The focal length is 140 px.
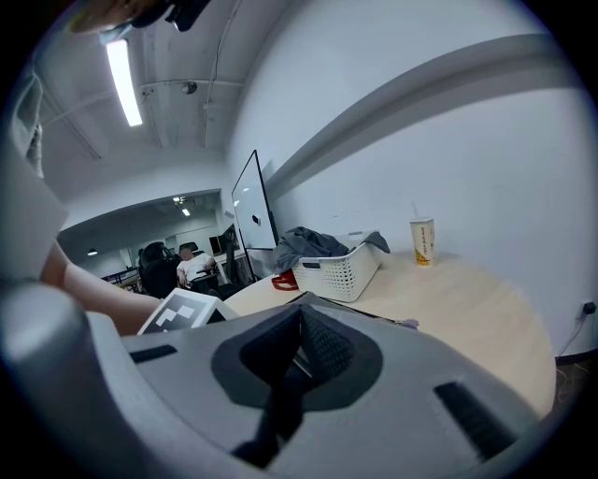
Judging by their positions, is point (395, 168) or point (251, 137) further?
point (251, 137)

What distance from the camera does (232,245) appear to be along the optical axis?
147.8 cm

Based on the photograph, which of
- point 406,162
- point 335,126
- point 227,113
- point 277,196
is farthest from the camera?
point 227,113

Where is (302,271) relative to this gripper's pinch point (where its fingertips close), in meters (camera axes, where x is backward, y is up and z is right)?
(-0.342, -0.061, 0.015)

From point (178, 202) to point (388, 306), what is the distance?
5446mm

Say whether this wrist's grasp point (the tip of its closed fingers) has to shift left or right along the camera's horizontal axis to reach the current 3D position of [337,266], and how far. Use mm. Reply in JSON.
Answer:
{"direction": "right", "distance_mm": 103}

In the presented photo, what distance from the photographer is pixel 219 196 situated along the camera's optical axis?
321.9 centimetres

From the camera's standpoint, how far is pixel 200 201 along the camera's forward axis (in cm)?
400.5

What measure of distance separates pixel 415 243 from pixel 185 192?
132.59 inches

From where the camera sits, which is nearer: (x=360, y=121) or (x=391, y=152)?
(x=391, y=152)

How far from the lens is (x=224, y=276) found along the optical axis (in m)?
1.99

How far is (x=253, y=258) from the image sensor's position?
288.4 centimetres

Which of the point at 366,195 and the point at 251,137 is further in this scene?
the point at 251,137

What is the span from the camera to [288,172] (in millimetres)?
1230

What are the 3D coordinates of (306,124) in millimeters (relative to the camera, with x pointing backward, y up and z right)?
(-750, 702, 38)

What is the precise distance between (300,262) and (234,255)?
4.144 feet

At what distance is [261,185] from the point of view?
112.0 cm

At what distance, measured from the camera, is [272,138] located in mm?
1078

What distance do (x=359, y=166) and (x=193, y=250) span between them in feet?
9.03

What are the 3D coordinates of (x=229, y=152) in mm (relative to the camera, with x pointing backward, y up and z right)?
(-2271, 1601, -1333)

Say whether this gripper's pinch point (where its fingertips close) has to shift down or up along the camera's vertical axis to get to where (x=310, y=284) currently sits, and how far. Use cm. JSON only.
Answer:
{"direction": "down", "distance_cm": 10.4}

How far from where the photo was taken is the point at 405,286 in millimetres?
338

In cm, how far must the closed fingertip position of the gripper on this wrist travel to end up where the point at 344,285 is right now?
28.5

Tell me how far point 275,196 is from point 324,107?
3.543ft

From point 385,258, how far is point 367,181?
1.373ft

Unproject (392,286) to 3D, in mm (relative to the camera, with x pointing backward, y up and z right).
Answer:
(-362, -149, 276)

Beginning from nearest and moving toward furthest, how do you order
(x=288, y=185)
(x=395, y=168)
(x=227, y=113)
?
1. (x=395, y=168)
2. (x=288, y=185)
3. (x=227, y=113)
